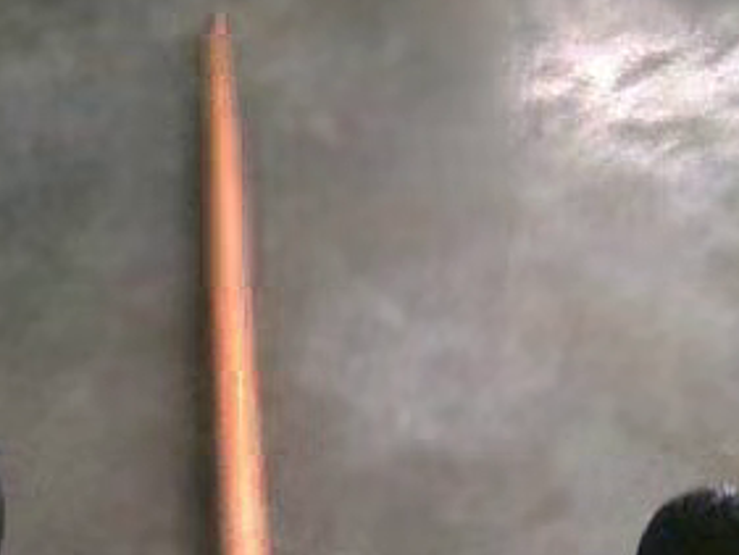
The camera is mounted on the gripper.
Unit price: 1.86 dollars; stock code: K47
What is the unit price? 1.86 dollars
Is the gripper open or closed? The gripper looks open.
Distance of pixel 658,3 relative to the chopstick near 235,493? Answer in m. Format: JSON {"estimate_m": 0.180}
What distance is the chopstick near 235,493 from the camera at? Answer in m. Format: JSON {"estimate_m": 0.168}
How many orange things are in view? There is one orange thing in view.
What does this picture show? A long, thin orange stick lies on a mottled grey surface with a bright shiny patch at the top right, and dark gripper tips show at the lower edges.
